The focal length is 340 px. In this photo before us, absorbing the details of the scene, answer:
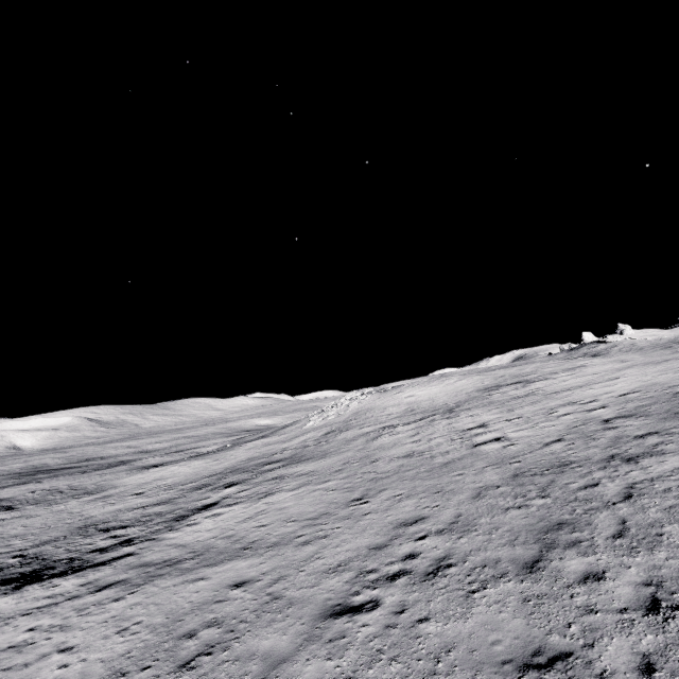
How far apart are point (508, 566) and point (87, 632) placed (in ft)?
37.1

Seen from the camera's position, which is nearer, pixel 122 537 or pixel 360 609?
pixel 360 609

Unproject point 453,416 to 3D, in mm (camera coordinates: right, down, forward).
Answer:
(8104, 5466, 24125)

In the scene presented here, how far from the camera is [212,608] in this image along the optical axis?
9.21m

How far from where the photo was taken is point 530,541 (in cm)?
853

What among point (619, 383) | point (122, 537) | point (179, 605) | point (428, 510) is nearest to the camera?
point (179, 605)

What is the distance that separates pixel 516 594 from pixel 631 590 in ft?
6.63

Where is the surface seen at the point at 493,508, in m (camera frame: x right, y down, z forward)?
(4.80, 5.26, 10.55)

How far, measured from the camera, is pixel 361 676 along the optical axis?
603cm

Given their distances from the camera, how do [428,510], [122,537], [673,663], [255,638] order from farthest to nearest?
[122,537] > [428,510] > [255,638] > [673,663]

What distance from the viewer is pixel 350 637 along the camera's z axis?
7.01 m

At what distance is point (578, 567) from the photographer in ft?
23.9

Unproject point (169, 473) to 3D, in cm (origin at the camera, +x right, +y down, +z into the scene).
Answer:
(-1585, 1249, 3159)

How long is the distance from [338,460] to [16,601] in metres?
14.6

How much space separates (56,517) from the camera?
77.8ft

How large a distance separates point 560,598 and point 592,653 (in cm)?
125

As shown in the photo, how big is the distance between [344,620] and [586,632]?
4.63m

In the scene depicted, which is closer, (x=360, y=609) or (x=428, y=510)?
(x=360, y=609)

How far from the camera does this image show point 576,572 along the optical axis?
7.15 meters

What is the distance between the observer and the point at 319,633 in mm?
7324

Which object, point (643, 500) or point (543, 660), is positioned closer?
point (543, 660)

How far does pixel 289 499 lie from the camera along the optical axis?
16.5 metres

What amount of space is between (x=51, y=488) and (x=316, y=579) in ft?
127
